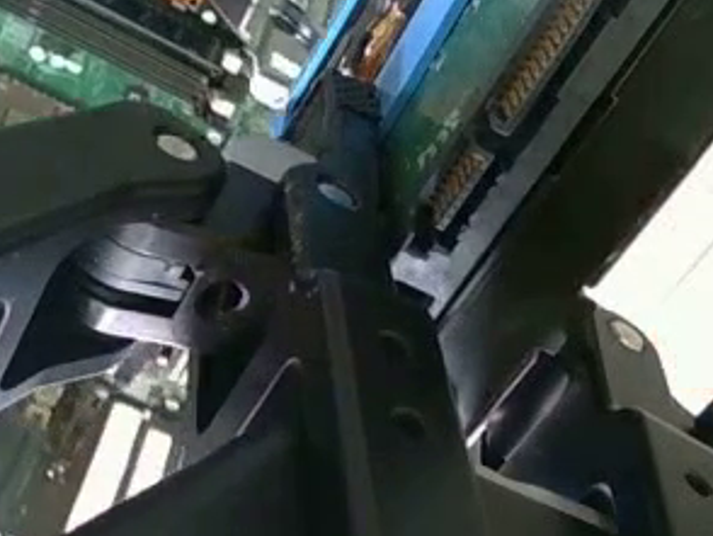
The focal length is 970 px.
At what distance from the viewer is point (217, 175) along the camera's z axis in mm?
112

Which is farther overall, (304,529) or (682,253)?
(682,253)

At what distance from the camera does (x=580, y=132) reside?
0.117 metres

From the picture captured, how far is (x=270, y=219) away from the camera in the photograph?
0.120 metres

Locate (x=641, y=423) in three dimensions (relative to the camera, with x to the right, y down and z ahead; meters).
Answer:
(0.030, 0.016, 0.100)

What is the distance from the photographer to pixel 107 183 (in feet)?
0.319

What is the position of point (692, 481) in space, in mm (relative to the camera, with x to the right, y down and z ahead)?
(33, 21, 96)

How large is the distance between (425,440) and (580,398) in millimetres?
42

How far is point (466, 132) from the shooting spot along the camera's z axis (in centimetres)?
12.1

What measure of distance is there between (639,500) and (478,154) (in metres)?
0.049

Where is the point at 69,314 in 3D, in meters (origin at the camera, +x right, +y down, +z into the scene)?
(-0.031, 0.005, 0.104)

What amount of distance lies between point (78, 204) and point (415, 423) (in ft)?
0.126

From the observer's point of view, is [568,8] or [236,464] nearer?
[236,464]

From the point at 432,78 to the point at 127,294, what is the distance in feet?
0.185

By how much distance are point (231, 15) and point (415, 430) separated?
27.1 centimetres

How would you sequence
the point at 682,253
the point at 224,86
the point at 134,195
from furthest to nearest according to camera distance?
the point at 682,253 > the point at 224,86 > the point at 134,195

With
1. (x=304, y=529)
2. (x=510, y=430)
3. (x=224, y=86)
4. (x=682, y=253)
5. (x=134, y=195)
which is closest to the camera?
(x=304, y=529)

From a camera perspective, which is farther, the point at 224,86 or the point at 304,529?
the point at 224,86

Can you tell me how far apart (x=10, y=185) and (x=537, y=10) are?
0.064 metres

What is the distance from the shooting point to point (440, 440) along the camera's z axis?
82mm

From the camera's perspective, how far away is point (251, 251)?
115 millimetres

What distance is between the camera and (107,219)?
97 mm

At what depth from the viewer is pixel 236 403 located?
0.341 ft
